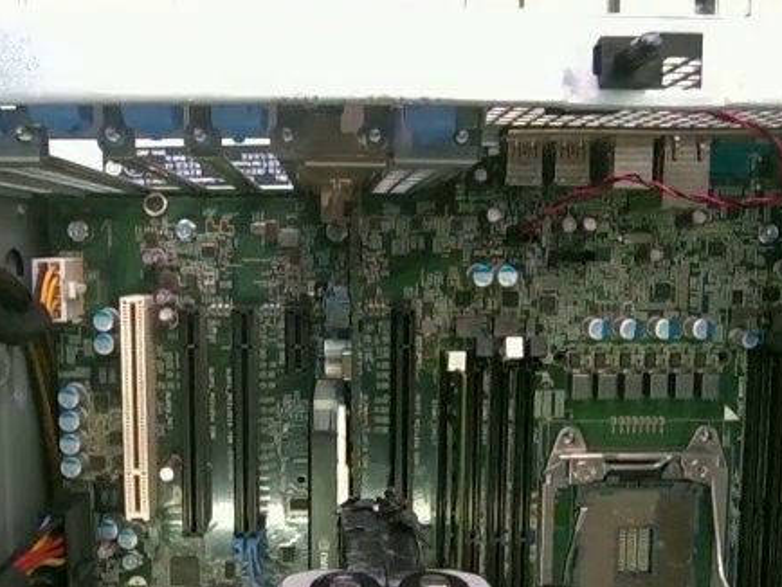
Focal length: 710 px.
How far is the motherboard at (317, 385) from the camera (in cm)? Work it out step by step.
Actual size ≈ 28.5 cm
Edges: (60, 384), (776, 389)
Apparent size = √((776 − 60)² + (389 − 384)²) = 716 px
Distance from the camera = focal length × actual size ÷ apparent size = 710 × 28.5 ÷ 716 = 28.3 cm
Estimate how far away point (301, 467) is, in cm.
28.1
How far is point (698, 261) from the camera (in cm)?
27.9
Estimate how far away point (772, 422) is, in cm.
28.3
